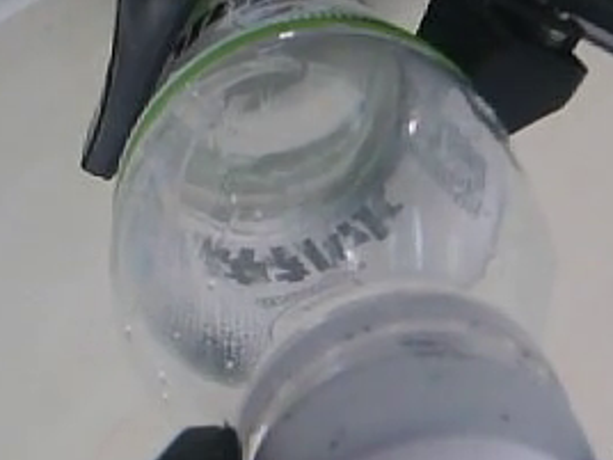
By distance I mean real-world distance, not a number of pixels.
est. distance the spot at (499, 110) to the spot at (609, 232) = 21.0 cm
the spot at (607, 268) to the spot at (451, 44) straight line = 22.4 cm
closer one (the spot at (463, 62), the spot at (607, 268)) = the spot at (463, 62)
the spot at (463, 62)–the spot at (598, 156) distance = 19.1 cm
